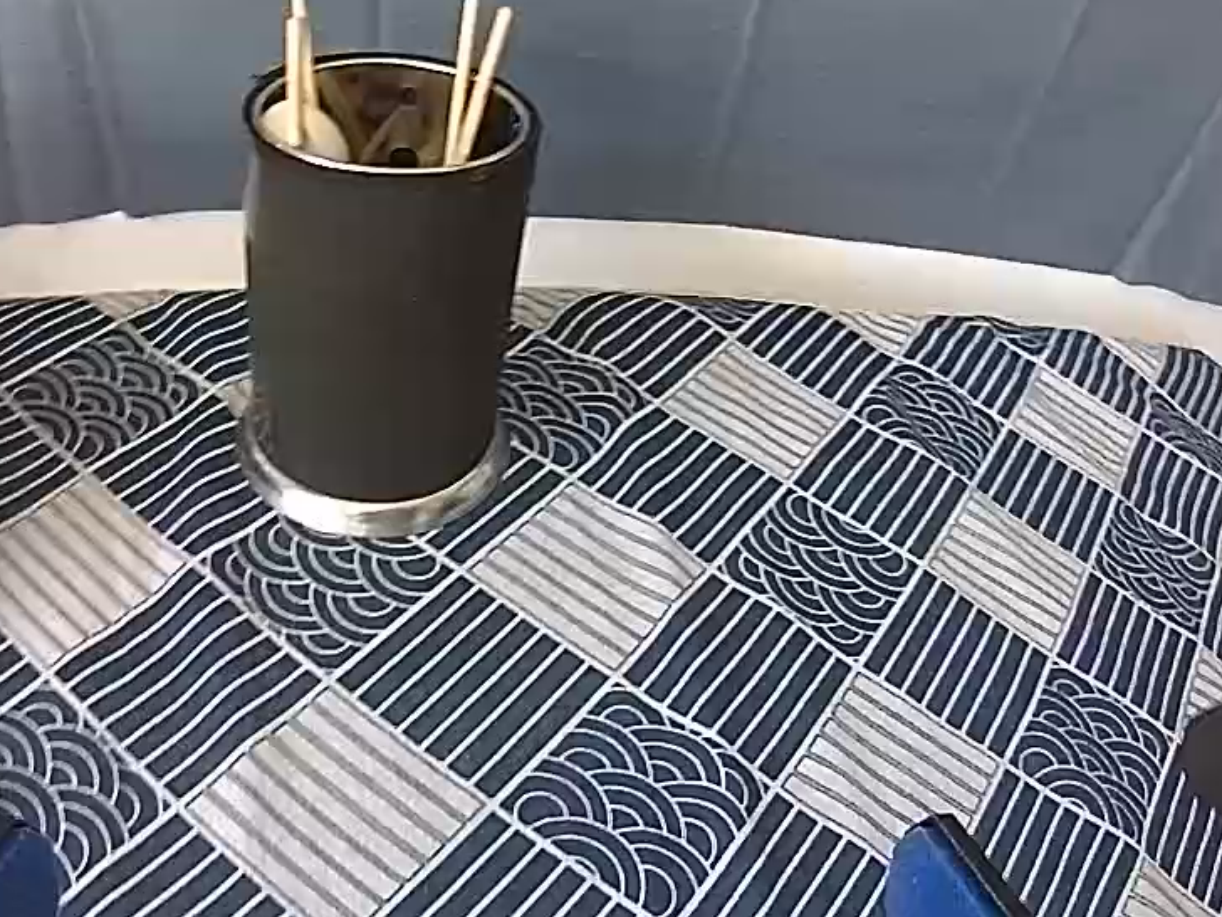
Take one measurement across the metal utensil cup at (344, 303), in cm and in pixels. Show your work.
Real size: about 9.5 cm
Edge pixels: (249, 298), (508, 313)
Apparent size = sqrt((508 - 249)^2 + (313 - 298)^2) = 259 px
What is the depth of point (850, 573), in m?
0.432
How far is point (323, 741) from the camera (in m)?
0.354
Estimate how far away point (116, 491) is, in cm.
42.1
